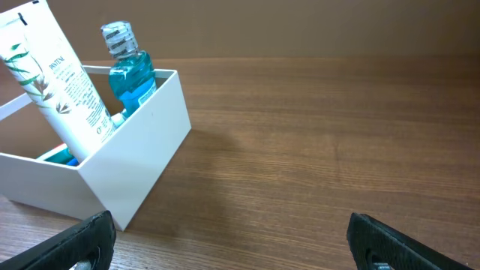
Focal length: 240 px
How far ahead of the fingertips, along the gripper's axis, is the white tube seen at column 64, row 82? 124 mm
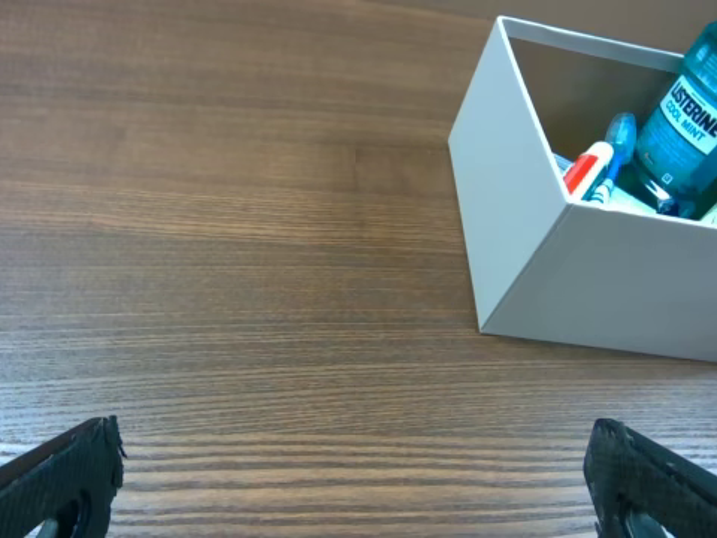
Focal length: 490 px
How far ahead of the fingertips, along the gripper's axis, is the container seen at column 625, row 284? 140 mm
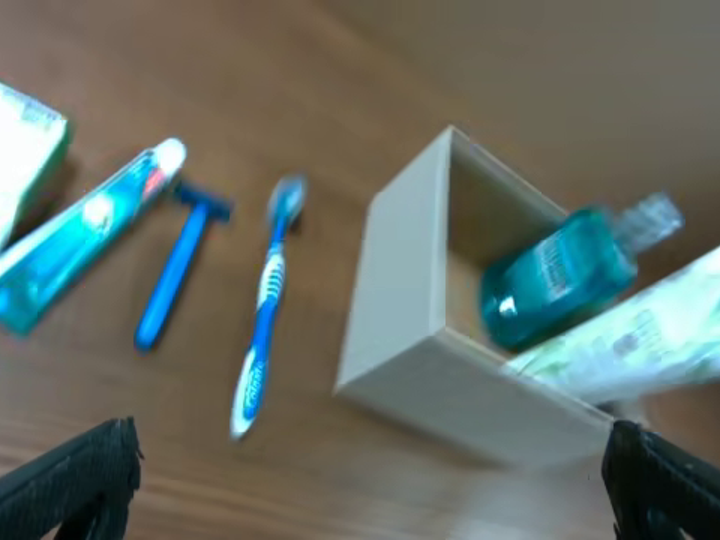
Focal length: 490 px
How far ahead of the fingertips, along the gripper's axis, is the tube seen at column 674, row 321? 179 mm
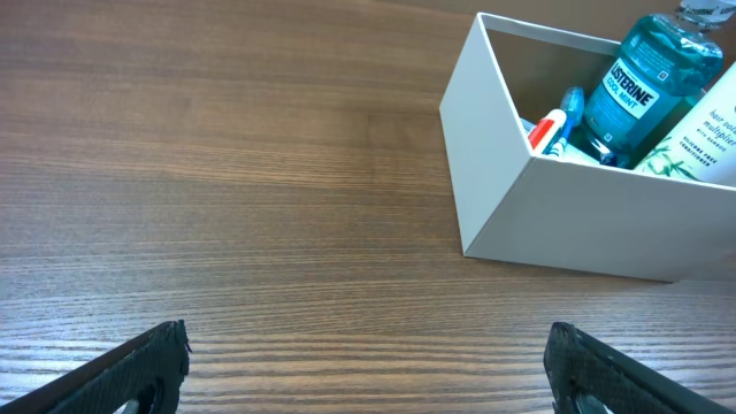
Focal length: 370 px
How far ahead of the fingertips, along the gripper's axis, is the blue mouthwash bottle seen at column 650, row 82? 239 mm
